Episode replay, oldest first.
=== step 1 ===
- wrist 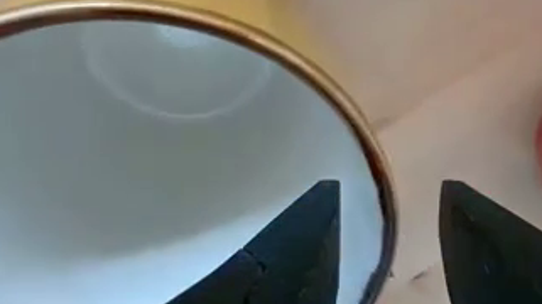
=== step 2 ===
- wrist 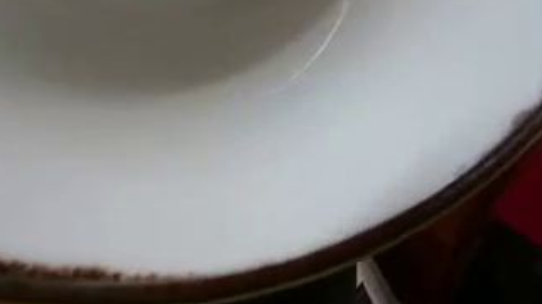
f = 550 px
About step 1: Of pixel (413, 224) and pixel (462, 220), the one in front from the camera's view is pixel (462, 220).
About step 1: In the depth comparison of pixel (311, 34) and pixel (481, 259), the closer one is pixel (481, 259).
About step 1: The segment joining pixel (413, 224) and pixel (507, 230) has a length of 18.6cm.
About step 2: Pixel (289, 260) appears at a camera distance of 5.3cm.
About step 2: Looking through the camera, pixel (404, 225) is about 5.4cm away.
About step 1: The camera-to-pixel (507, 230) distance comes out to 7.8cm.
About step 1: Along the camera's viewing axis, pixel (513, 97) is 22.4cm out.
